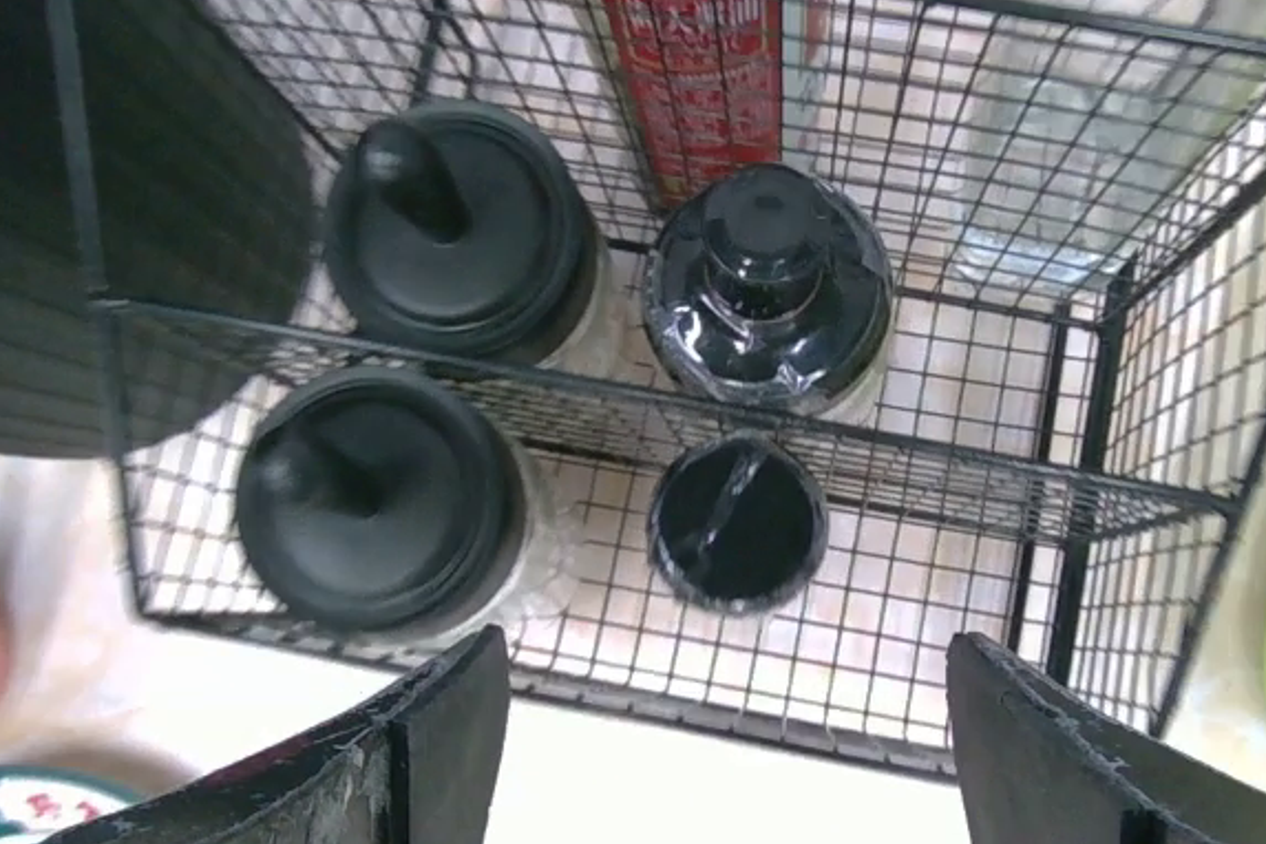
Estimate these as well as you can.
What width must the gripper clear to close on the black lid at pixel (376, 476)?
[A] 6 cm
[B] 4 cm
A
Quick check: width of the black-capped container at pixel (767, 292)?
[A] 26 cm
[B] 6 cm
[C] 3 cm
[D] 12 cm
B
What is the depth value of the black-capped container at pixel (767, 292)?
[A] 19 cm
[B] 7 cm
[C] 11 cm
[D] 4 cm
A
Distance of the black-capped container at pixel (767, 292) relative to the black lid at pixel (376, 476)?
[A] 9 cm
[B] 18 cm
A
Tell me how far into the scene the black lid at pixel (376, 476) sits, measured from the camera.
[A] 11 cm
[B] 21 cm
B
